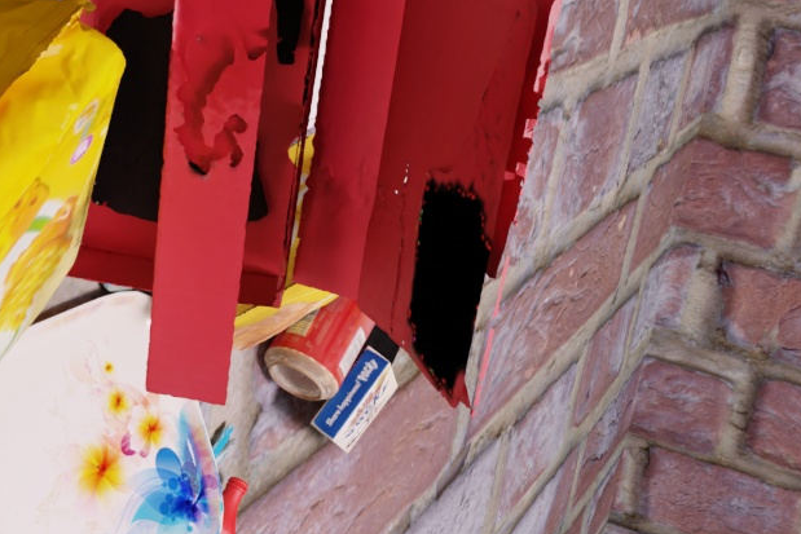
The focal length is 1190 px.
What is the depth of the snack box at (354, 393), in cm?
104.8
